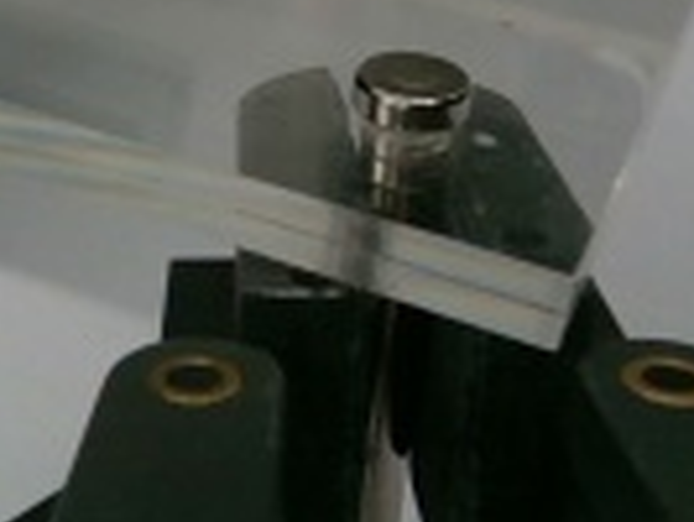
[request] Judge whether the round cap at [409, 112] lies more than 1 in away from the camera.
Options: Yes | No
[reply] Yes
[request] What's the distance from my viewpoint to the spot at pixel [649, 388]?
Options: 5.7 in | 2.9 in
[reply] 2.9 in
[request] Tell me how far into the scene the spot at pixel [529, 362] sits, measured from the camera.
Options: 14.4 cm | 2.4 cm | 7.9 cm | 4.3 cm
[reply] 7.9 cm
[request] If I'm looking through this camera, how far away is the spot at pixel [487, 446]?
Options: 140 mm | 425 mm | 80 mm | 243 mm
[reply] 80 mm
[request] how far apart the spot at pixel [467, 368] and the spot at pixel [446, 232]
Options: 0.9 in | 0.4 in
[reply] 0.4 in
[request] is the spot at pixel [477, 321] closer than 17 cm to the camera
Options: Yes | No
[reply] Yes
